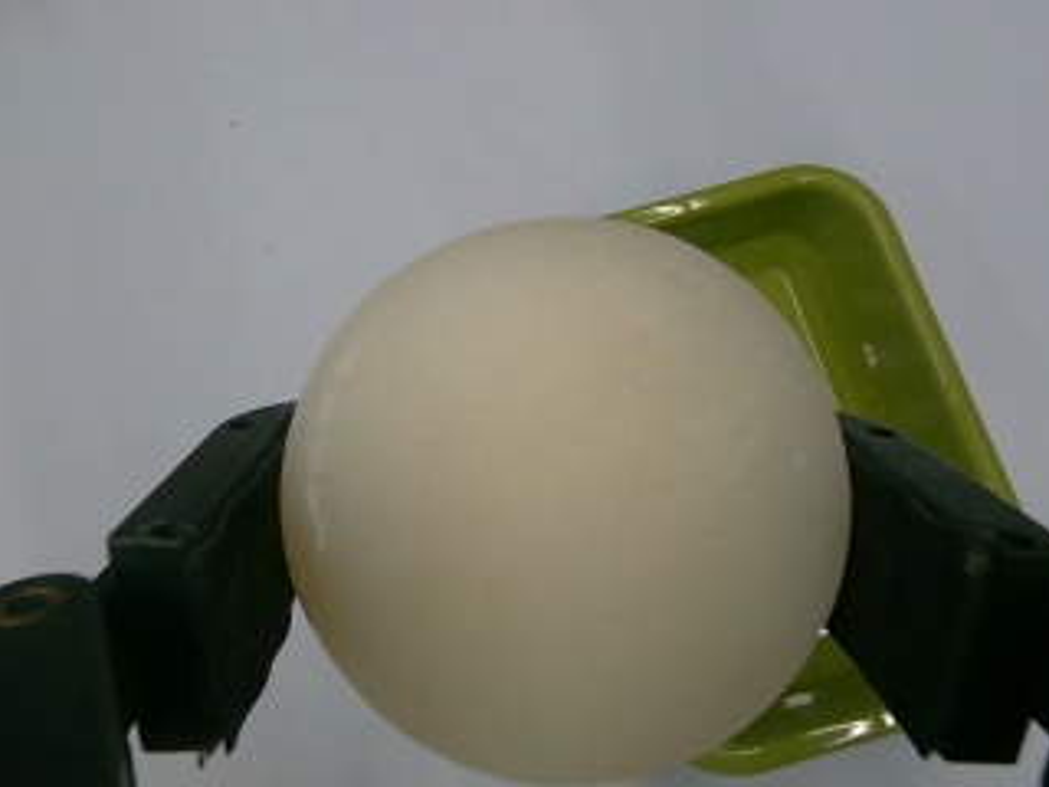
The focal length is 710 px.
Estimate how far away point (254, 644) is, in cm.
7.5
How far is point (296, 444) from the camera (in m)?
0.080
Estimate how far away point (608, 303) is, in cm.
7.4
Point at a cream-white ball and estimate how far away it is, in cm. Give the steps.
Pixel: (568, 486)
Opposite edges: (283, 501), (847, 501)
Span in pixels = 847 - 283 = 564 px
Actual span: about 6.2 cm
Depth = focal length * actual span / span in pixels = 710 * 6.2 / 564 = 7.8 cm
